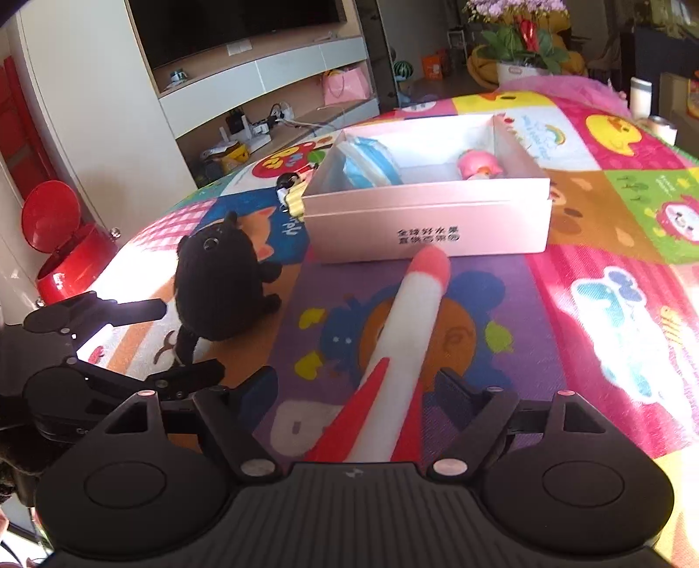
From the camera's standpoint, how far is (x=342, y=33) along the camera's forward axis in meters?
1.834

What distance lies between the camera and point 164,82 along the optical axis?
40.32 inches

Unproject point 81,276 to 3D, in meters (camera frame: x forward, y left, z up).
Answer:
(0.544, 0.617, 0.039)

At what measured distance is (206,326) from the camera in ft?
0.702

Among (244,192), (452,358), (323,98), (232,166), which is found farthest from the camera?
(323,98)

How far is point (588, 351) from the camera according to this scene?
6.63 inches

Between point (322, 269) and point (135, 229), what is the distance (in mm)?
1111

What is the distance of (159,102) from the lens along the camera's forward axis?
0.933 m

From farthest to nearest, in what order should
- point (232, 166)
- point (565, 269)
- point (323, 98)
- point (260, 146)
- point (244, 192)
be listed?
point (323, 98)
point (260, 146)
point (232, 166)
point (244, 192)
point (565, 269)

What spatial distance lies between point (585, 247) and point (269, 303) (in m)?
0.284

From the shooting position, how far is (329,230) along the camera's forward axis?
10.33 inches

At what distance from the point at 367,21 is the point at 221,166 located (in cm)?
181.5

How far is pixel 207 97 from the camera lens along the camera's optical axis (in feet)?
3.682

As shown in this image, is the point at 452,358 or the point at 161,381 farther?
the point at 452,358

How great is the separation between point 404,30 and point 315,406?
4.233 m

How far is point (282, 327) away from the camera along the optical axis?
0.811 ft

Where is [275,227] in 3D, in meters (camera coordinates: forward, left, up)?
(0.365, 0.091, 0.077)

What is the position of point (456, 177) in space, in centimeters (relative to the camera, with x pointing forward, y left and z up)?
(35.4, -12.1, 13.7)

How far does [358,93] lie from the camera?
204.1 cm

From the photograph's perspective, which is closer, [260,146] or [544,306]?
[544,306]

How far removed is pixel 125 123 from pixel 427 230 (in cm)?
121.3

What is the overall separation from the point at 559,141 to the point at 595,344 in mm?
391

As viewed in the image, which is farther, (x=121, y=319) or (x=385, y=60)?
(x=385, y=60)
